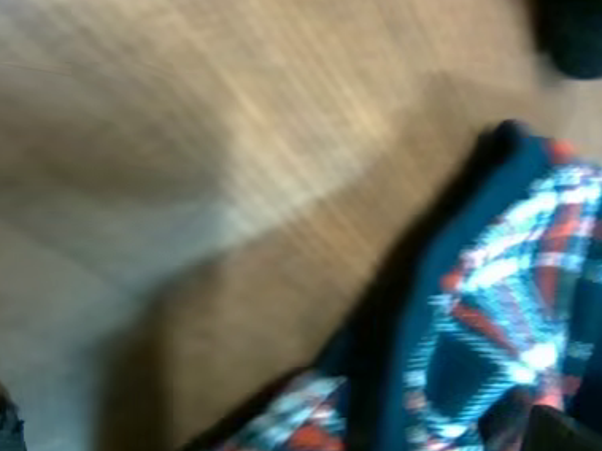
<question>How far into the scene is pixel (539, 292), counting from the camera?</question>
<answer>Roughly 5.9 inches.</answer>
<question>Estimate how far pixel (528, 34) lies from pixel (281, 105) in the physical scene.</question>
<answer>Roughly 3.3 inches.</answer>
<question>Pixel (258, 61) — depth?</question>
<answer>Roughly 4.1 inches.</answer>
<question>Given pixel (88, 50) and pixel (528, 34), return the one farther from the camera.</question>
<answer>Pixel (528, 34).</answer>
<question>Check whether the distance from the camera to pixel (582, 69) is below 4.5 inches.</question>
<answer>No.</answer>
